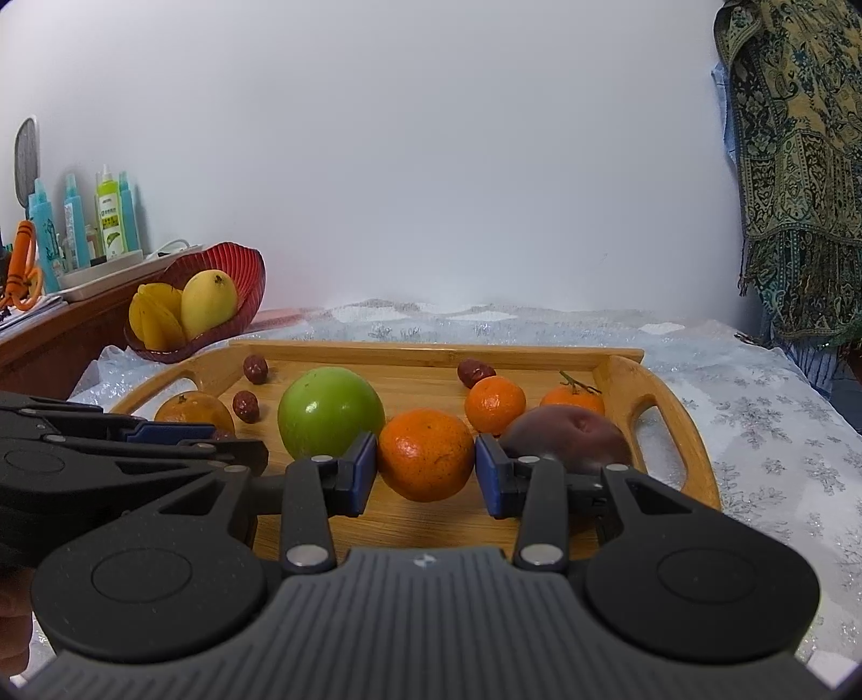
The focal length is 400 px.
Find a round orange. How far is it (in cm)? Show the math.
Location: (423, 448)
Edge pixels: (425, 408), (425, 501)
Size in pixels = 501 − 408 = 93 px
Actual size ≈ 3.4 cm
Distance = focal length × actual size ÷ size in pixels = 400 × 3.4 ÷ 93 = 14.6 cm
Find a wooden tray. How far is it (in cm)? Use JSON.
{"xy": [408, 375], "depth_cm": 31.5}
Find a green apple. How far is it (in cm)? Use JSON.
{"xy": [324, 409], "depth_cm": 19.0}
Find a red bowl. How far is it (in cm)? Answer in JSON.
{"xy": [243, 263], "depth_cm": 51.4}
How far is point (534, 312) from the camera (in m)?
0.533
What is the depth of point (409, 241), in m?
0.603
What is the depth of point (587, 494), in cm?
8.7
